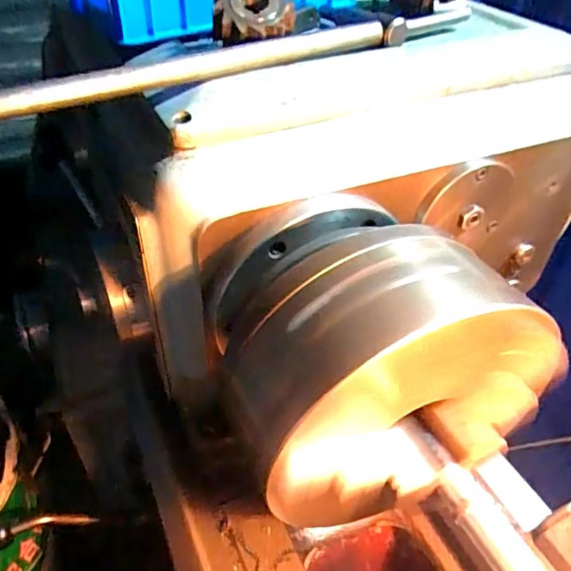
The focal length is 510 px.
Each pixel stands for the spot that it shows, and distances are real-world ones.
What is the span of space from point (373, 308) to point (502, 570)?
0.178m

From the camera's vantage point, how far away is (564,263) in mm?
1115

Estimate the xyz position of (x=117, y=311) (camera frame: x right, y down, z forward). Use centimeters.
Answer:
(-18.7, 2.9, 54.5)

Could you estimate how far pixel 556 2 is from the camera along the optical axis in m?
1.099

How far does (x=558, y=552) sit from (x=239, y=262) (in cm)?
41.7

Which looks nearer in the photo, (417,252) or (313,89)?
(417,252)

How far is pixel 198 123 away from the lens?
1.342 feet

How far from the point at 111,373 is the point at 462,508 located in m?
0.499

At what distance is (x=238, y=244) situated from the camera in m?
0.422

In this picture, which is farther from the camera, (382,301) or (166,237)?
(166,237)

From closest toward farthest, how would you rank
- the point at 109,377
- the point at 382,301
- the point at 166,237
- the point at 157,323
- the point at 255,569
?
the point at 382,301, the point at 166,237, the point at 255,569, the point at 157,323, the point at 109,377

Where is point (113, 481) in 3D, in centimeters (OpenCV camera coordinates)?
(-26.6, 30.4, 73.8)

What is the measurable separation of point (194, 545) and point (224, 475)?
9.9 cm

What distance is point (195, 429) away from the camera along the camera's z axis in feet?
1.886

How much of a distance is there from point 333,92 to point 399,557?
670mm

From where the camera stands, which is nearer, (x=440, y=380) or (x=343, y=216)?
(x=440, y=380)

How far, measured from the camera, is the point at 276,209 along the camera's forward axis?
427mm

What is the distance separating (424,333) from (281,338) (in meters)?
0.095

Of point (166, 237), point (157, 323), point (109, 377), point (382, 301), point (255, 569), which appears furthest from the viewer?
point (109, 377)

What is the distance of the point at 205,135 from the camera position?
408mm

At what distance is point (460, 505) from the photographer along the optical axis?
1.108ft

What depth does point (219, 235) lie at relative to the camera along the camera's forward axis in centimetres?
42.1

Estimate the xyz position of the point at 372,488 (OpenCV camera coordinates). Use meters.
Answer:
(0.059, 0.140, 0.345)
